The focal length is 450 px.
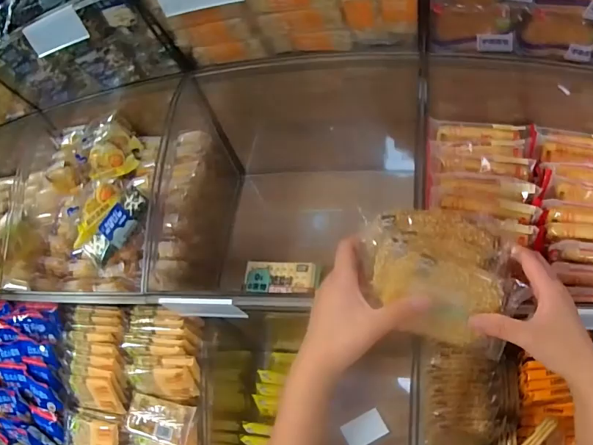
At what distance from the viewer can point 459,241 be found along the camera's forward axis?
35.2 centimetres

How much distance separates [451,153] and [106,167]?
49.2 centimetres

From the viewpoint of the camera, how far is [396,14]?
448mm

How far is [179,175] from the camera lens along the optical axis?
0.632 metres

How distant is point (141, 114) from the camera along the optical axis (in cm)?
69.0

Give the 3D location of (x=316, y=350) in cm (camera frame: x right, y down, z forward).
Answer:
(1.4, 10.0, 34.7)

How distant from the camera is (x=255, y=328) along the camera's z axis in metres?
0.794

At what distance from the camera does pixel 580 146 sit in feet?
1.654

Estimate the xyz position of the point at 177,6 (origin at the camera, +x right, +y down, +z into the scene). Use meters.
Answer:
(-0.140, -0.233, 0.440)

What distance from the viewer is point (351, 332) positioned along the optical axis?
345mm

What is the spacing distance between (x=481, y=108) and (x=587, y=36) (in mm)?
190

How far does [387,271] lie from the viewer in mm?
353

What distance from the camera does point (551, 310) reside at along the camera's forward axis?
1.001 feet

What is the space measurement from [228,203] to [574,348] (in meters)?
0.537

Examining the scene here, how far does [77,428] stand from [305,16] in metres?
0.705

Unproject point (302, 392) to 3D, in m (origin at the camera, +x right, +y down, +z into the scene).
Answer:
(0.002, 0.132, 0.339)
